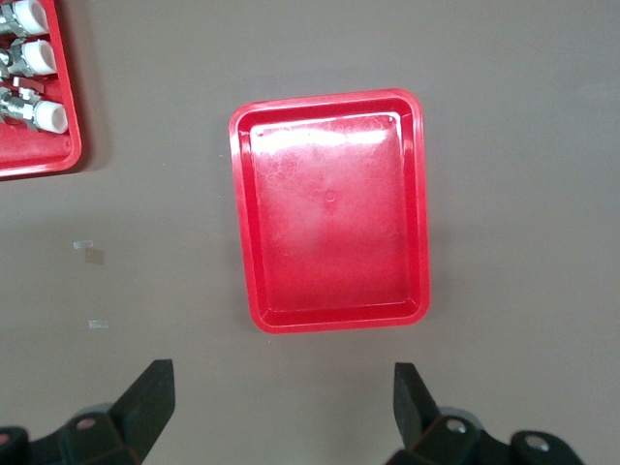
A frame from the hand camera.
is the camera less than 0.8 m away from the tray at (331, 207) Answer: Yes.
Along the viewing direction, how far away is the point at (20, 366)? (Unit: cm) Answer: 61.6 cm.
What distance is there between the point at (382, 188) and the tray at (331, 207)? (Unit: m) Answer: 0.078 m.
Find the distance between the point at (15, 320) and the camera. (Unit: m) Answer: 0.604 m.
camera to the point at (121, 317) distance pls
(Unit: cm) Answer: 59.5 cm.
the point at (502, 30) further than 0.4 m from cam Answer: Yes.
